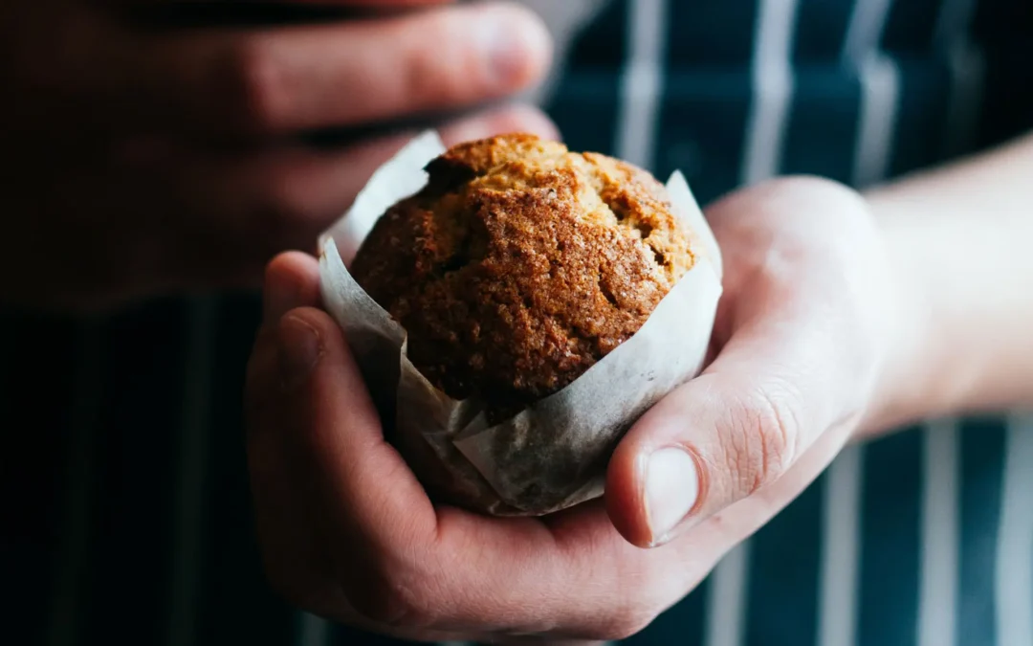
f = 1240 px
Measured side to side, is the white paper muffin wrapper at x=545, y=427 larger than 15 cm? -> No.
How far is the white paper muffin wrapper at x=545, y=427 from me, looking through this camera? [centimetres] -> 24 cm.
